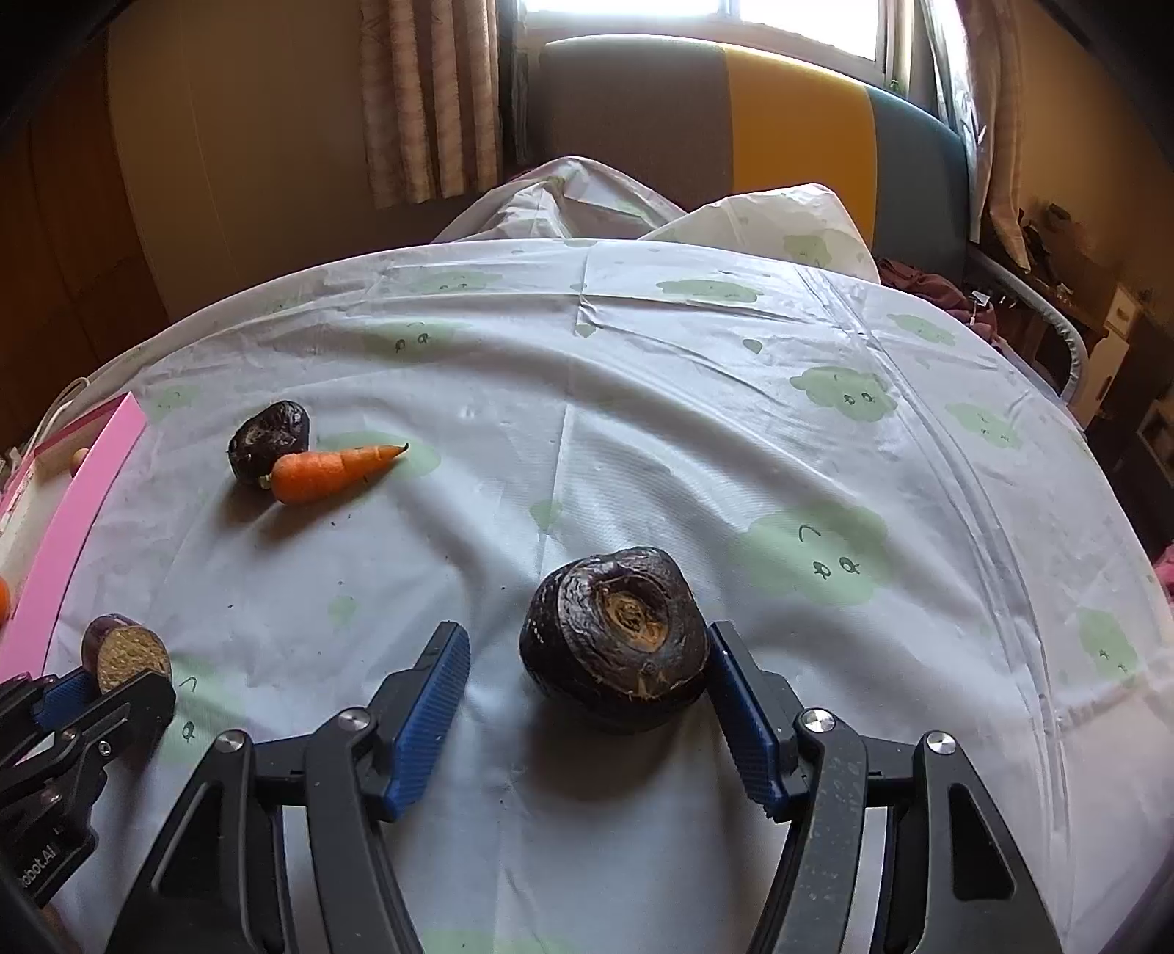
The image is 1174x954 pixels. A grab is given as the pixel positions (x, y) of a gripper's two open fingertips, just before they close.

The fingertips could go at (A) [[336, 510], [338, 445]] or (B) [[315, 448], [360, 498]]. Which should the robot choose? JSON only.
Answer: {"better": "A", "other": "blocked"}

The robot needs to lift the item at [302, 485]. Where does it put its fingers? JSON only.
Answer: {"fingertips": [[337, 506], [338, 448]]}

